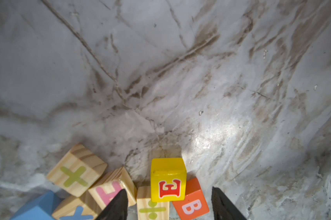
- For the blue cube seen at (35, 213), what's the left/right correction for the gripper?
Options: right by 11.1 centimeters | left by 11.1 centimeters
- left by 11.1 centimeters
